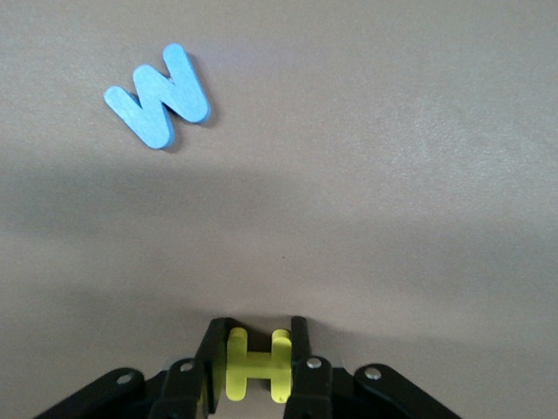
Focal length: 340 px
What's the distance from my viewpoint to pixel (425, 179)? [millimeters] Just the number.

148

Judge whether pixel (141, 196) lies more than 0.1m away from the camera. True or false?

True.

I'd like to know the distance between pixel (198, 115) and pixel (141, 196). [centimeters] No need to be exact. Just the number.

4

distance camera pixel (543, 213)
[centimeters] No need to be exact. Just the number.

15

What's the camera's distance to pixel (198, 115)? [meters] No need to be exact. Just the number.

0.14

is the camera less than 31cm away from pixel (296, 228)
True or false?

True.

